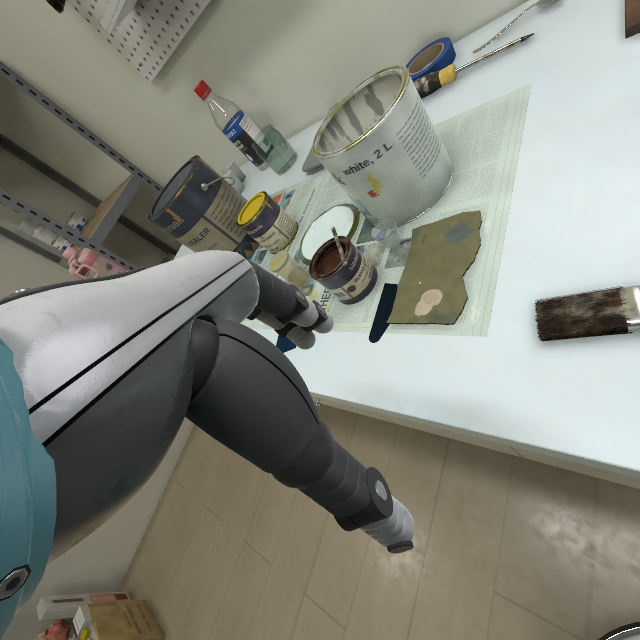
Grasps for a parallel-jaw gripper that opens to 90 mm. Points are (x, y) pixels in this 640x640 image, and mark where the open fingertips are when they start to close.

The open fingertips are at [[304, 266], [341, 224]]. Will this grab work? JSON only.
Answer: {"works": false, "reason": "misses"}

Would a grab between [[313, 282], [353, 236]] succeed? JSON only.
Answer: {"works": true}

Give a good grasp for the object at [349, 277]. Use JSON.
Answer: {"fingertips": [[318, 292], [364, 244]]}

